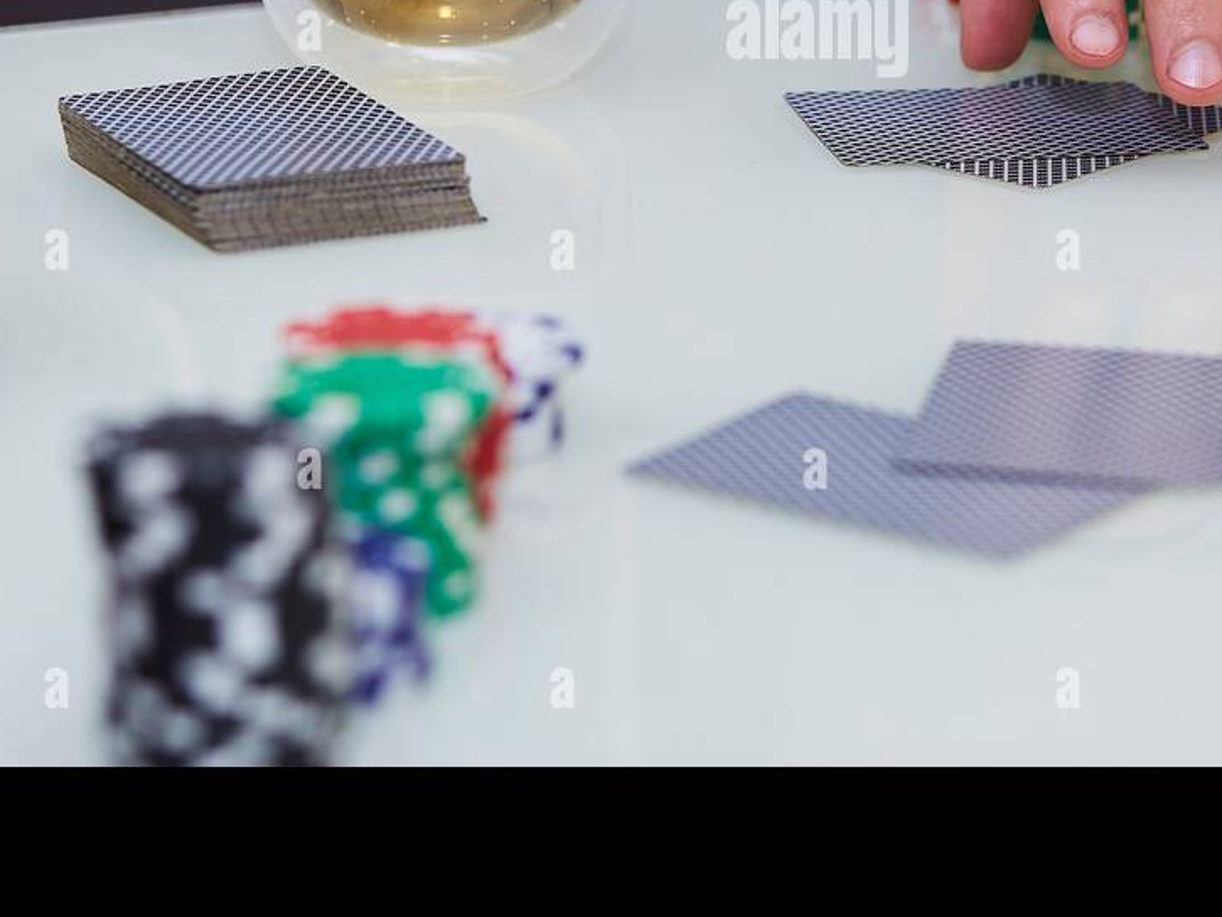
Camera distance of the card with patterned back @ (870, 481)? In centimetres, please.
~72.8 cm

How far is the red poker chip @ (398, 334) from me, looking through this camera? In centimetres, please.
~69.8 cm

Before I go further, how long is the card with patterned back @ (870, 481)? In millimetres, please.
~95 mm

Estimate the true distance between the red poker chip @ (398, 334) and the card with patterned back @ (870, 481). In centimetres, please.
~9.9 cm

